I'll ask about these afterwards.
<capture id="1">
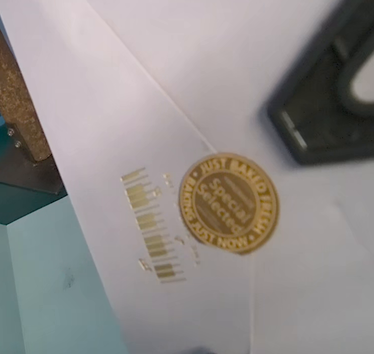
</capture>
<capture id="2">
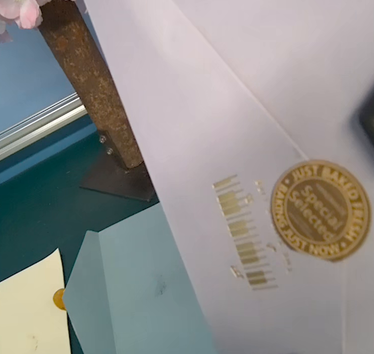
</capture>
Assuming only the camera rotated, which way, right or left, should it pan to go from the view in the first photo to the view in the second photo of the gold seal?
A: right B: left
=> B
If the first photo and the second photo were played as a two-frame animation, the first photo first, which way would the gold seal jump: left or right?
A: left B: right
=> B
